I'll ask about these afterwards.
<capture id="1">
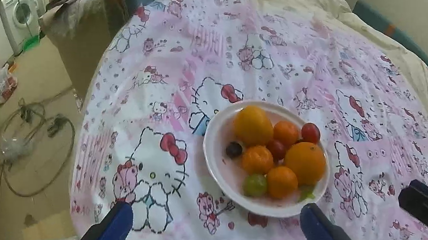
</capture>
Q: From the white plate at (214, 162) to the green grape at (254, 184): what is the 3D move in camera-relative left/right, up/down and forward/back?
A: 5.0 centimetres to the right; 2.6 centimetres down; 1.6 centimetres back
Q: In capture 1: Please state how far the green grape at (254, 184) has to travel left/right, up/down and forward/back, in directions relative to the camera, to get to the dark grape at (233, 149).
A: 2.3 centimetres to the left; 4.3 centimetres up; 3.8 centimetres forward
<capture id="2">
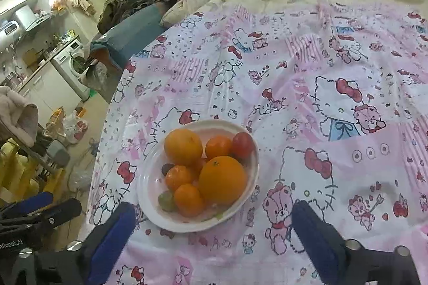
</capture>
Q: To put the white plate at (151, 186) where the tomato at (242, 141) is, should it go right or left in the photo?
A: right
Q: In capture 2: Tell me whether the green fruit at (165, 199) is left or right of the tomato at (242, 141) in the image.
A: left
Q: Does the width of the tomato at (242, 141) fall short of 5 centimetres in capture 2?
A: yes
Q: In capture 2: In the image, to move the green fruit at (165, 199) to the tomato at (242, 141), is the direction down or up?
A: up
